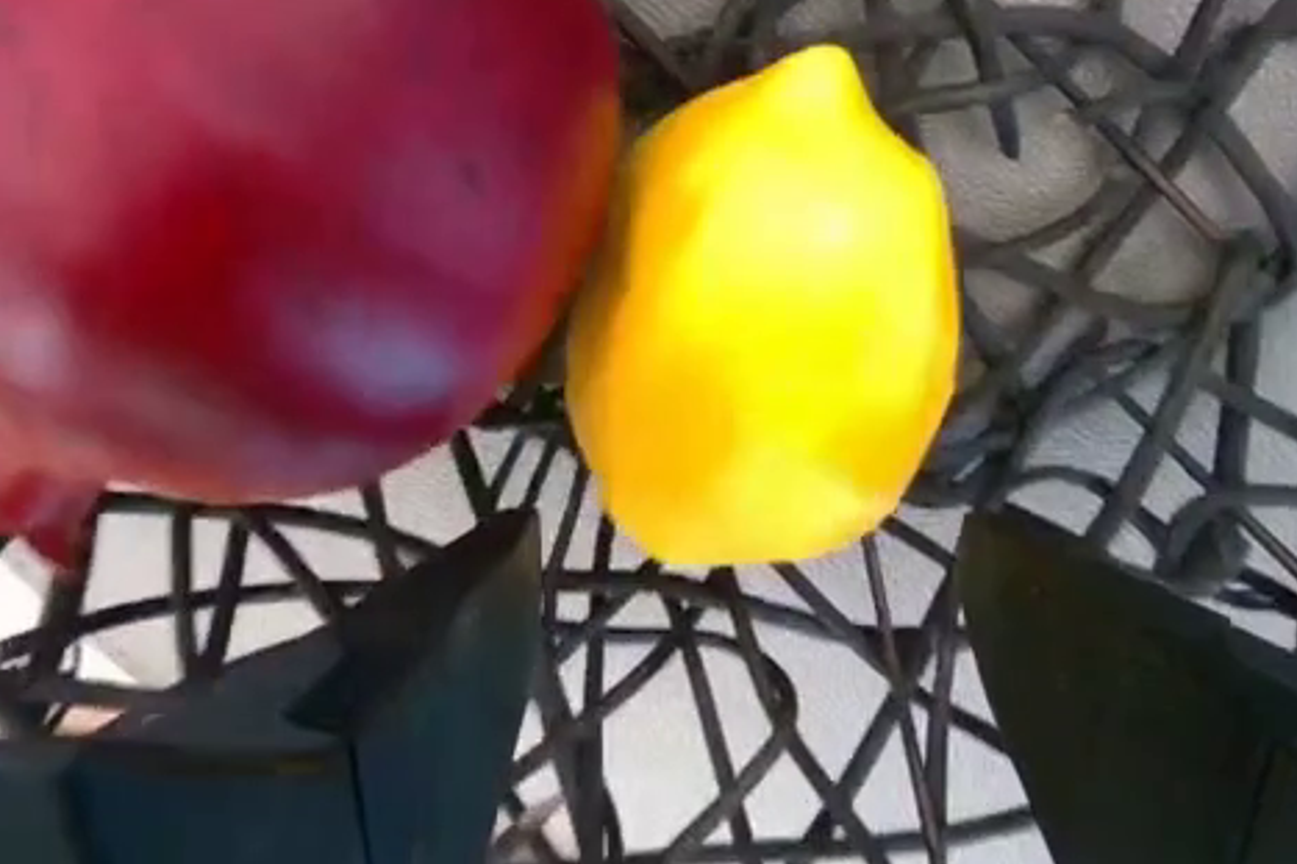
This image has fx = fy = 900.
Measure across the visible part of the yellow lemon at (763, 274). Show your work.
Actual size: about 6.3 cm
Edges: (763, 68), (763, 562)
Size in the image = 562 - 68 = 494 px
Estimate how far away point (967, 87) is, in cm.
13.9
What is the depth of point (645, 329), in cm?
10.6
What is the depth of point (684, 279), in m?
0.103
